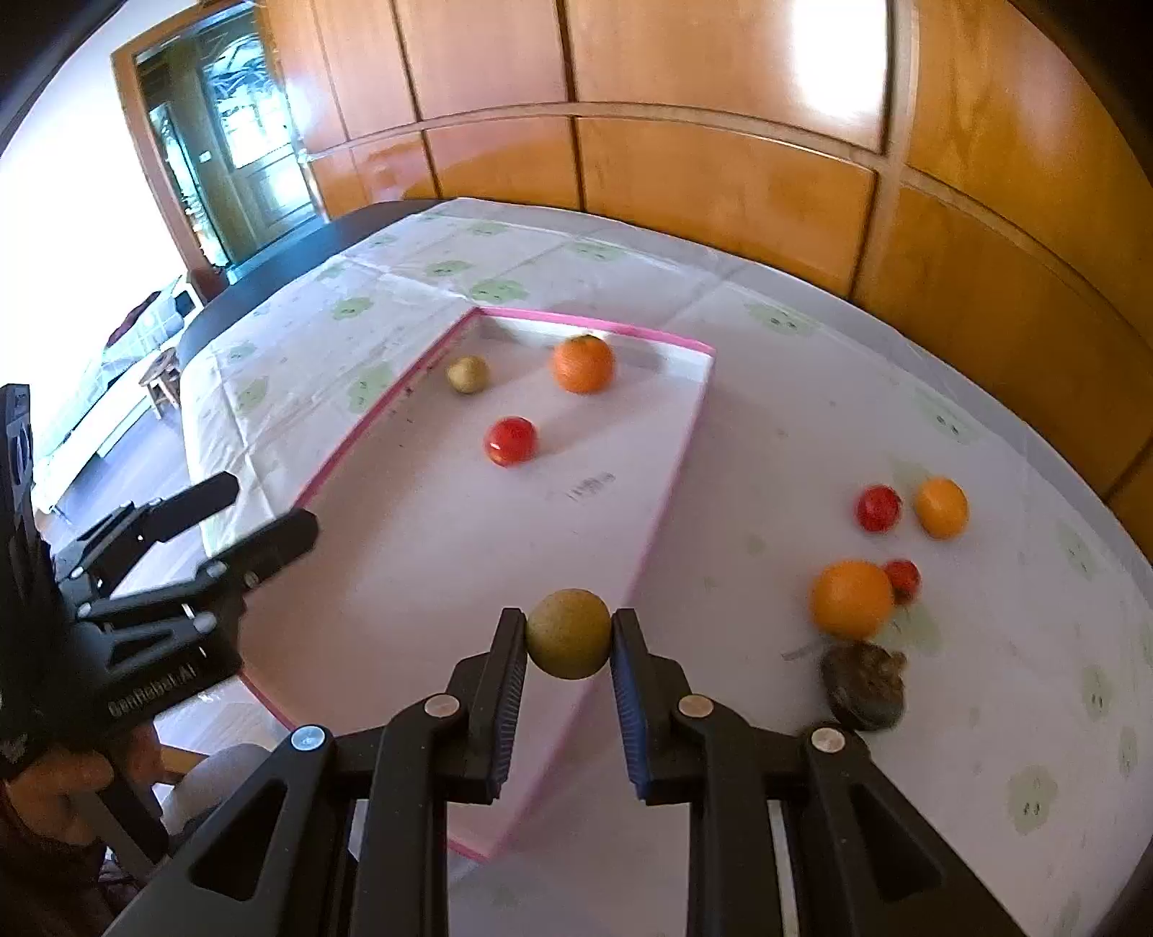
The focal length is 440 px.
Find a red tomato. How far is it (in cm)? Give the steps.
Location: (512, 440)
Endpoints: (483, 446), (538, 436)
Size in pixels = √((538 − 483)² + (446 − 436)²) = 56 px
Actual size ≈ 3.1 cm
Distance from the camera = focal length × actual size ÷ size in pixels = 440 × 3.1 ÷ 56 = 24.4 cm
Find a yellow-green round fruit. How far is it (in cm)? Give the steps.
Location: (568, 633)
Endpoints: (568, 589), (568, 680)
Size in pixels = 680 − 589 = 91 px
Actual size ≈ 2.5 cm
Distance from the camera = focal length × actual size ÷ size in pixels = 440 × 2.5 ÷ 91 = 12.1 cm
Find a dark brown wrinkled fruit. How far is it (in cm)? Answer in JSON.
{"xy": [865, 685], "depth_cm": 14.5}
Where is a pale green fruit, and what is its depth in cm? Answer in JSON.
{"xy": [467, 375], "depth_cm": 27.7}
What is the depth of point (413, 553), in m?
0.23
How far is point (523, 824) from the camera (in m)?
0.15
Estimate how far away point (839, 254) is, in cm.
33.0
